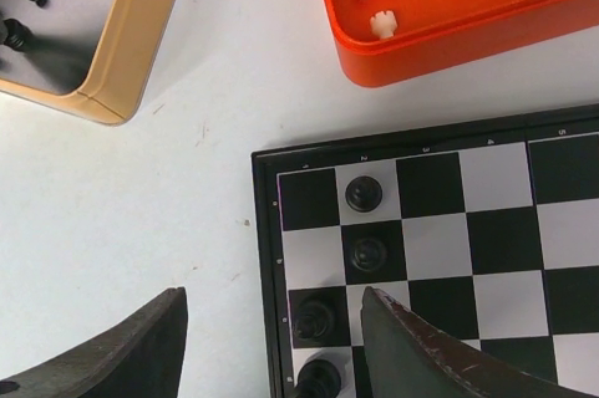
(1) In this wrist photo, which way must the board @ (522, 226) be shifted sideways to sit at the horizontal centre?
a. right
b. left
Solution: b. left
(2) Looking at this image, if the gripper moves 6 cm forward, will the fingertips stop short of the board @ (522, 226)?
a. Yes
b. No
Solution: a. Yes
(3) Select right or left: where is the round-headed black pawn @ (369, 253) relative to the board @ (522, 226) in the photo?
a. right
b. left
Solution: b. left
